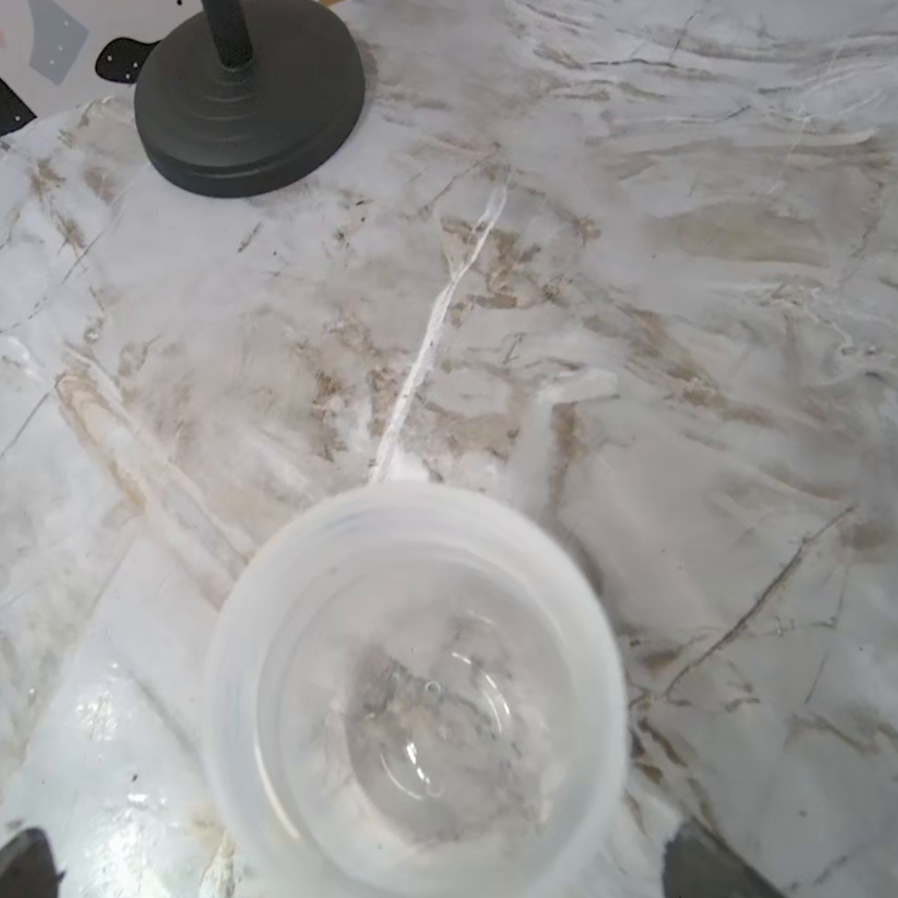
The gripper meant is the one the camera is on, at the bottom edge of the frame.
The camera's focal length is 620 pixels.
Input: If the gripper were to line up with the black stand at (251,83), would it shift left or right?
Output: left
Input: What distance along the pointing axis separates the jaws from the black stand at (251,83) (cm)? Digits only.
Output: 28.1
